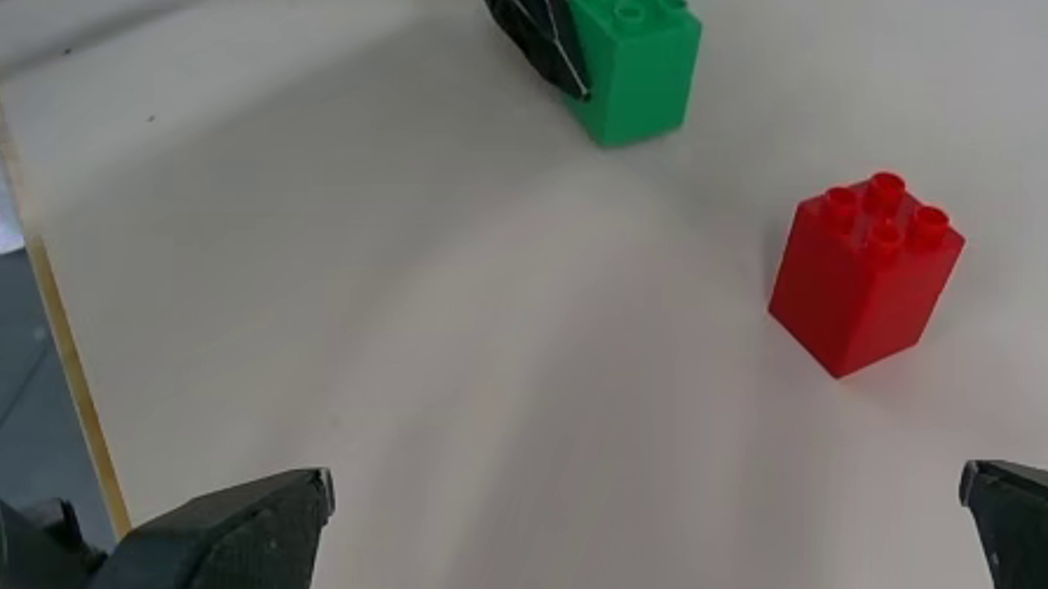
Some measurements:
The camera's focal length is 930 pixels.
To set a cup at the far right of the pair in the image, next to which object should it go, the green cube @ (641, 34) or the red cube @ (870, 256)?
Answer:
the red cube
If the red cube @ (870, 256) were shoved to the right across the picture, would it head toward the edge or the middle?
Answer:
the edge
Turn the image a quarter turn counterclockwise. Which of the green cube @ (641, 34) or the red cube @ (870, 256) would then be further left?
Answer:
the green cube
